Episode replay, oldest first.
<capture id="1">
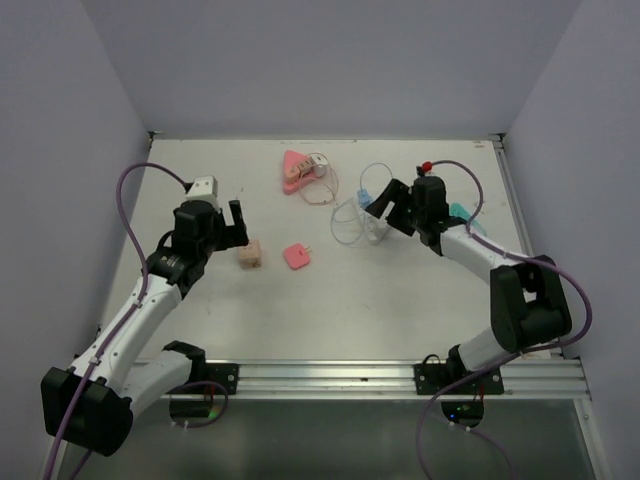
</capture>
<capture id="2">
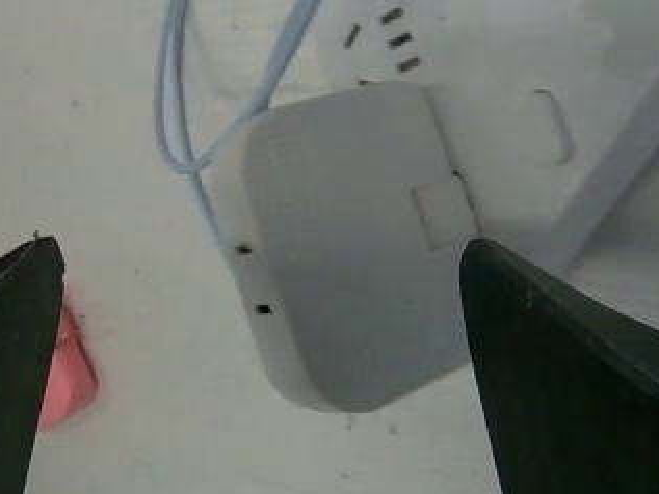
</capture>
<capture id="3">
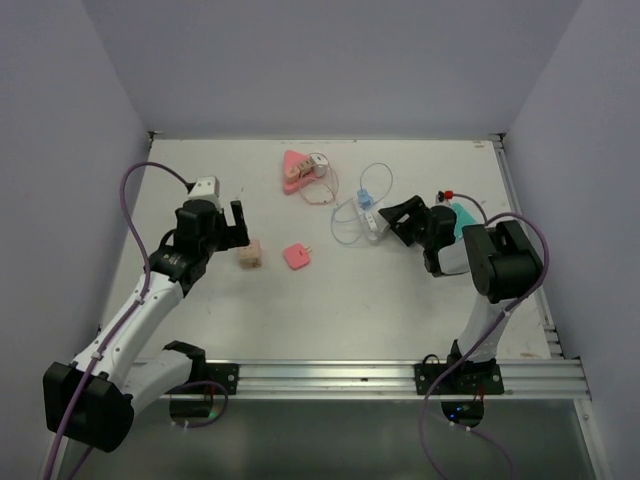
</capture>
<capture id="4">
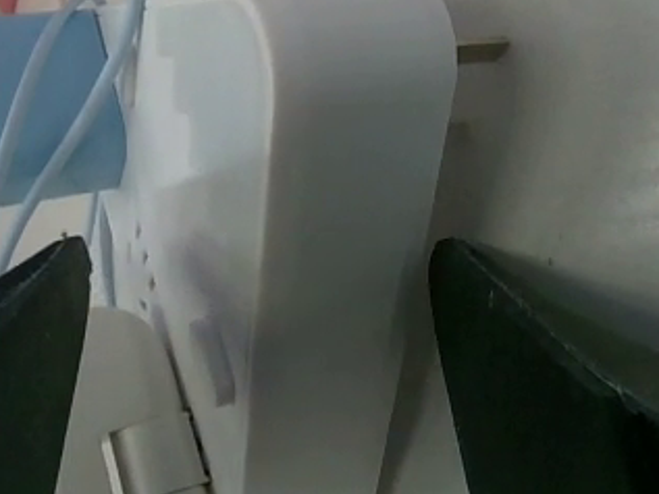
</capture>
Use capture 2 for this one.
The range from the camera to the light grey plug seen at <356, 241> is 7 in.
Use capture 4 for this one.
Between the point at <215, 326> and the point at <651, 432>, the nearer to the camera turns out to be the point at <651, 432>.
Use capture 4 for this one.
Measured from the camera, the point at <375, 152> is 5 in away.
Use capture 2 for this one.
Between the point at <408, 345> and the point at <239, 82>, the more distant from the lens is the point at <239, 82>.
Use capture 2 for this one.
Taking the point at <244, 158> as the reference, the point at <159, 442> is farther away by 7 in.
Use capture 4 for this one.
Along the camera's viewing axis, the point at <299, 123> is 4 in out.
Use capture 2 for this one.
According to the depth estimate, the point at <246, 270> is 6 in from the camera.
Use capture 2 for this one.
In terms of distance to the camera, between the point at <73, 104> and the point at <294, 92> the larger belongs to the point at <73, 104>.
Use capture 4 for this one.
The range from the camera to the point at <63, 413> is 5 in.
